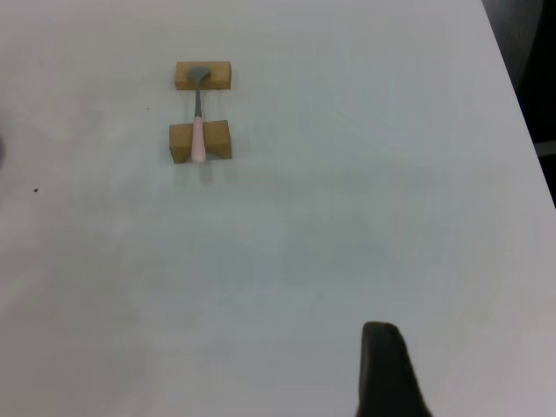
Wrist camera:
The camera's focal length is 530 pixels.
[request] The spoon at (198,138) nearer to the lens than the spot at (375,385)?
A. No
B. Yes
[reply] A
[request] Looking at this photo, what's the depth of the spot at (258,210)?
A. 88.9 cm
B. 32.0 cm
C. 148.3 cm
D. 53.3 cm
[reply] D
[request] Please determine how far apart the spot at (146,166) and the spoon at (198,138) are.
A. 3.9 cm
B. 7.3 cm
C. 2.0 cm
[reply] B
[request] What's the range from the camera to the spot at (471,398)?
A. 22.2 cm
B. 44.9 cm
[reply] B
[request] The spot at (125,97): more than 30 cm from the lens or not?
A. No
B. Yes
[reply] B
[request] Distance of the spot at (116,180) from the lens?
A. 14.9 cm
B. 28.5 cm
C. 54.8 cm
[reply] C
